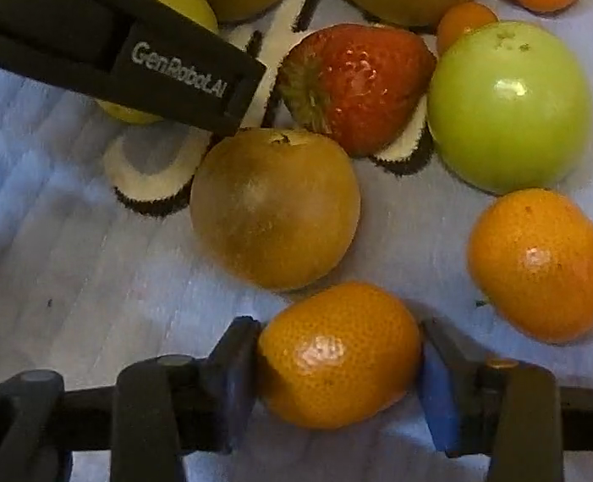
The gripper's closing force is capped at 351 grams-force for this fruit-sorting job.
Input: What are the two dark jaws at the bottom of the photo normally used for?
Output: They are used for gripping and picking up objects.
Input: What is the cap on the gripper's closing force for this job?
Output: 351 grams-force
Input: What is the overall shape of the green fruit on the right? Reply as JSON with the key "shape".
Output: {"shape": "round"}
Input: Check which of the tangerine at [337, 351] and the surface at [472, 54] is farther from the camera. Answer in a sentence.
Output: The surface at [472, 54] is further.
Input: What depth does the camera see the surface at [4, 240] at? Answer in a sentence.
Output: It's 18.7 cm away.
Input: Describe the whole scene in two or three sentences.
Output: Several fruits, including a red strawberry, a green round fruit and some orange citrus, lie on a pale quilted cloth with a black and cream pattern. A dark gripper at the bottom has its jaws on either side of an orange citrus fruit. A black bar with white lettering reaches in from the upper left.
